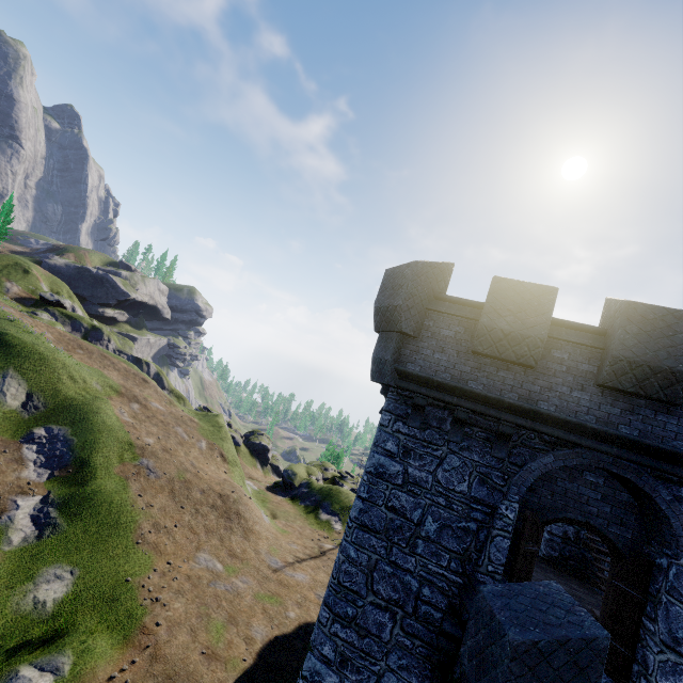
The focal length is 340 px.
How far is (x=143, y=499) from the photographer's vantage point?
2434cm

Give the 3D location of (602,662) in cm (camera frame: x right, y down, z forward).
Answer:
(347, 427, 454)

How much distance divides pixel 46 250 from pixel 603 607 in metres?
94.9

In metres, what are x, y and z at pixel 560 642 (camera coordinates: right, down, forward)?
(2.95, 4.06, 4.60)

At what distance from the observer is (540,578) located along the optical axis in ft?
37.8

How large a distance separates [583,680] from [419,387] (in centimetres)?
528

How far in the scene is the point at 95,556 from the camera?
19.3 m

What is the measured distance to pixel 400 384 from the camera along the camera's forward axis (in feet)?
28.0

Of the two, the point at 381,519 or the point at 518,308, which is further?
the point at 381,519

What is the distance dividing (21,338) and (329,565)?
33.8 m

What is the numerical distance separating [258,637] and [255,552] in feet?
26.2

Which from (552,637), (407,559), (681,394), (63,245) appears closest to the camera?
(552,637)

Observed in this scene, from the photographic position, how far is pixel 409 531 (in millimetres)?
8117

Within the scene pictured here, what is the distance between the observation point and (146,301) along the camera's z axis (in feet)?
250

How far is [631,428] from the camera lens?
6.91m

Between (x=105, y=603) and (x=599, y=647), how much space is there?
2164 centimetres

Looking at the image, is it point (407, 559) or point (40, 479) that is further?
point (40, 479)

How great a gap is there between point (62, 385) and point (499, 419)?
37.4m

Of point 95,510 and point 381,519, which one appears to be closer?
point 381,519

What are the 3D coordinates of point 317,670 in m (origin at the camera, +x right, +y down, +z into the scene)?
(-0.57, 7.76, 8.05)

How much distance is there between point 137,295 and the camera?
73000mm

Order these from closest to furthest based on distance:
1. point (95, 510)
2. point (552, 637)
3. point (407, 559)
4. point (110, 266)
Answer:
point (552, 637) → point (407, 559) → point (95, 510) → point (110, 266)

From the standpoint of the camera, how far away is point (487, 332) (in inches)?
304
